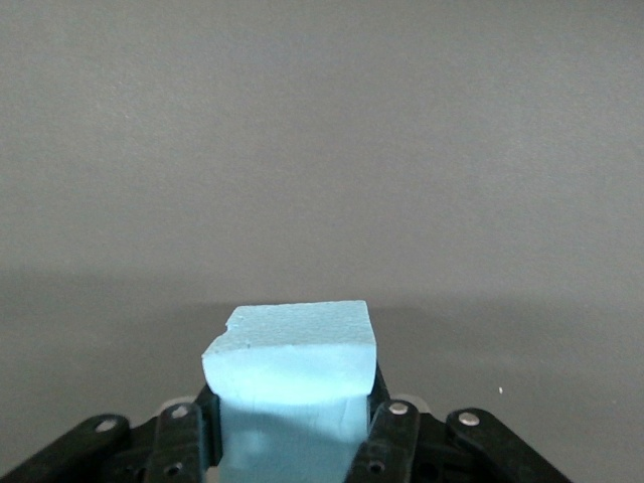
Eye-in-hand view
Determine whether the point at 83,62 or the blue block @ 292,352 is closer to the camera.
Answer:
The blue block @ 292,352
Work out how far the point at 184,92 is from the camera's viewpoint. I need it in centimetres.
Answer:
22.2 centimetres
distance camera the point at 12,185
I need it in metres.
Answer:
0.224 metres
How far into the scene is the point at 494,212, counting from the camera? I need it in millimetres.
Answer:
231 millimetres
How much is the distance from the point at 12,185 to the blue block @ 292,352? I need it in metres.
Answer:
0.211 metres
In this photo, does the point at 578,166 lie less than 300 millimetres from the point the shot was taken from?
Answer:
Yes
